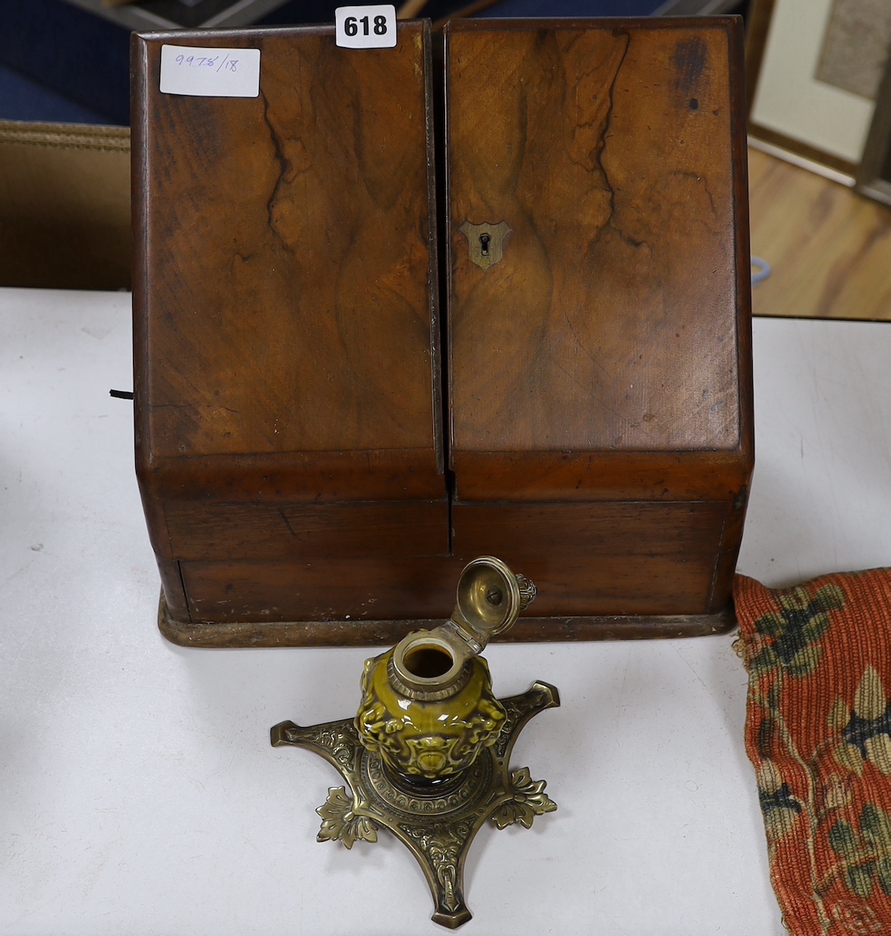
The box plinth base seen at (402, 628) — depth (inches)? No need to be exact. ~43 in.
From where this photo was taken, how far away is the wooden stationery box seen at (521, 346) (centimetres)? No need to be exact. ~100 cm.
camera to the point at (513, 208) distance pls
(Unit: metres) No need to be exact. ~1.01 m.
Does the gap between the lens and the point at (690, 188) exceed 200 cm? No.
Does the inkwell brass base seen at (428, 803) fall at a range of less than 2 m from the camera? Yes.
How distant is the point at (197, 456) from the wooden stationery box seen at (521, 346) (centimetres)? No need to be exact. ~21 cm.
